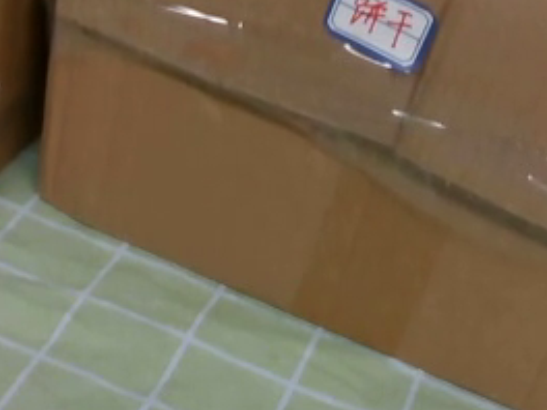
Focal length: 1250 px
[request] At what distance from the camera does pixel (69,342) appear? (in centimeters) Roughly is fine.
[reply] It's 51 centimeters away.
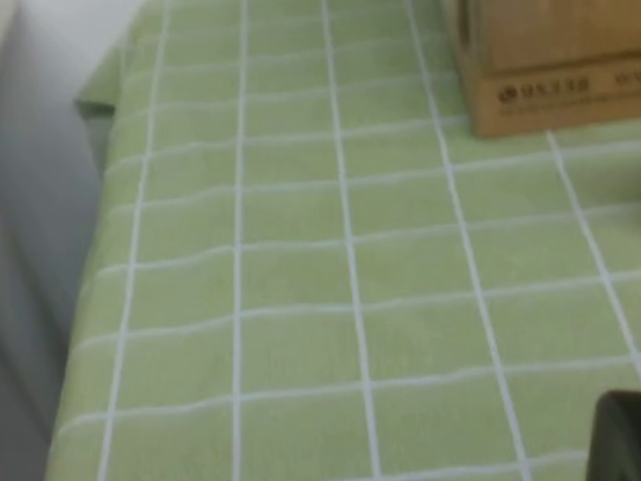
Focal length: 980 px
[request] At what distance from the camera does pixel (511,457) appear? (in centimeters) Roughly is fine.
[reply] It's 33 centimeters away.
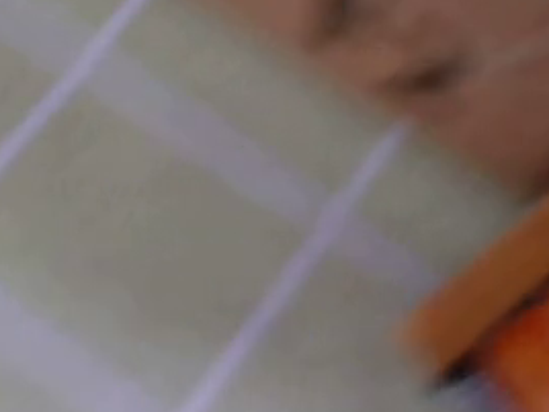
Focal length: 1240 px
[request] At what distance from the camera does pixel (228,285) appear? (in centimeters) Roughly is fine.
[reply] It's 20 centimeters away.
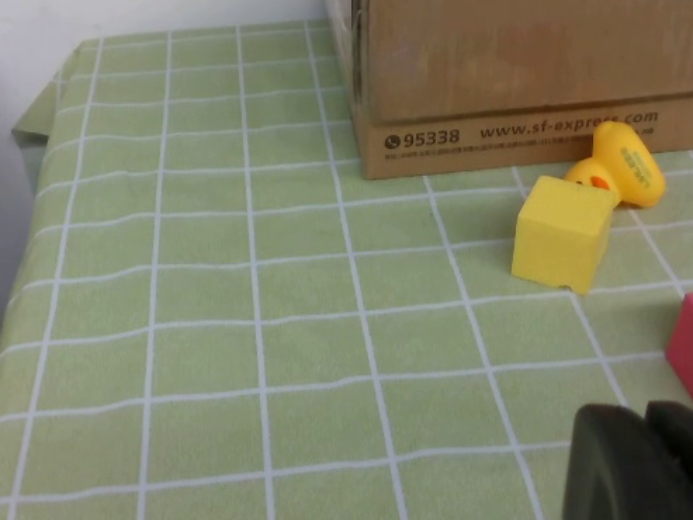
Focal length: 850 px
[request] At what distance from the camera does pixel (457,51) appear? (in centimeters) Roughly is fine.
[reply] It's 41 centimeters away.
